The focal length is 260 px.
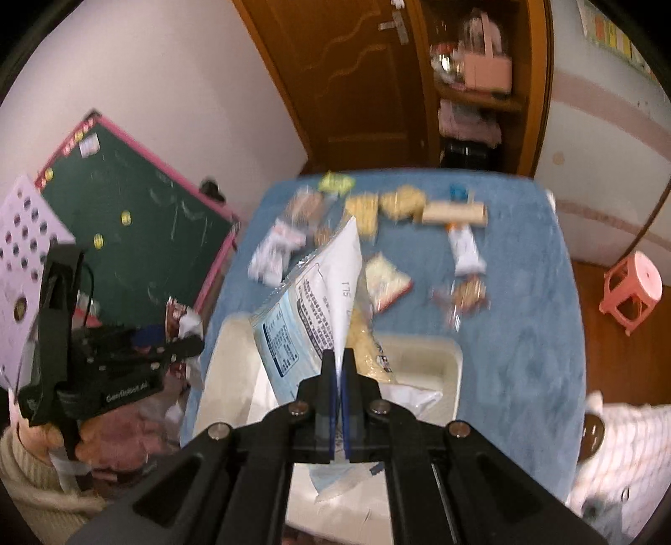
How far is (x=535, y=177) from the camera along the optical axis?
663 millimetres

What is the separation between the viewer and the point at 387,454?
0.07 metres

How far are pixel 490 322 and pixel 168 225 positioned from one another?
0.81 metres

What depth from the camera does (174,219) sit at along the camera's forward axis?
63.7cm

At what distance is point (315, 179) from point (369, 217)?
22.7 cm

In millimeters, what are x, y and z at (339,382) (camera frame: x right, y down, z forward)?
(2, 40, 104)

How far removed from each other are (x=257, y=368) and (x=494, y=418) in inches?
14.45

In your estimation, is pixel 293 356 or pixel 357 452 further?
pixel 293 356

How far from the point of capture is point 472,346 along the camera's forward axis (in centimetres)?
31.7

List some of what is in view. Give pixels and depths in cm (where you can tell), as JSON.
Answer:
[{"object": "tray", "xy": [444, 356], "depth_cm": 27.1}, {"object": "pink stool", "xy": [628, 289]}]

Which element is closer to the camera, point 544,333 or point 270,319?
point 270,319

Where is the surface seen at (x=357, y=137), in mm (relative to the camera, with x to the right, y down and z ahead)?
(138, -989, 1467)

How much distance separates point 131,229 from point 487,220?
2.828 feet

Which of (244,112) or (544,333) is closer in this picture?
(544,333)

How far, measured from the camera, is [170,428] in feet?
2.42

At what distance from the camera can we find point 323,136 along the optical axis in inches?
59.82

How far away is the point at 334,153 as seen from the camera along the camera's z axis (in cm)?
162.9

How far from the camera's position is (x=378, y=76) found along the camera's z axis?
1029mm
